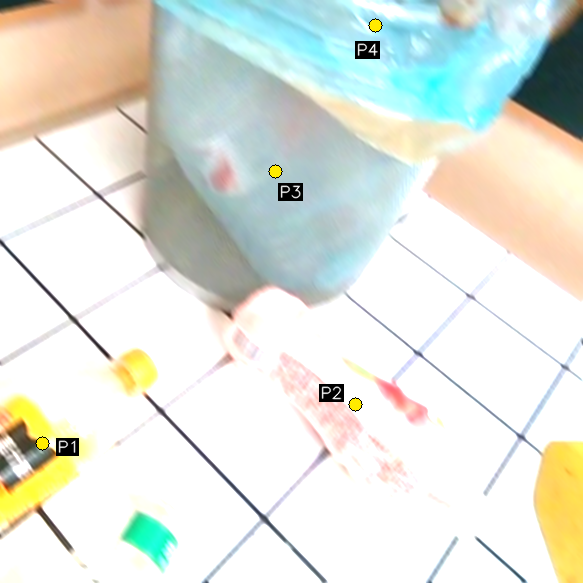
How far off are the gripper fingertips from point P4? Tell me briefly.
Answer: Looks like 24.9 cm.
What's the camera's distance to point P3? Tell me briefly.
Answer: The depth is 39.7 cm.
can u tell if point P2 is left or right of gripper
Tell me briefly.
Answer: Right!
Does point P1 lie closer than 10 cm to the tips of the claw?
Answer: no
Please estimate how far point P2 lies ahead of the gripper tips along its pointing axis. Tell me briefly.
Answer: Point P2 is 23.9 cm ahead.
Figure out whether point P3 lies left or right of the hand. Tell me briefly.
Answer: Point P3? right.
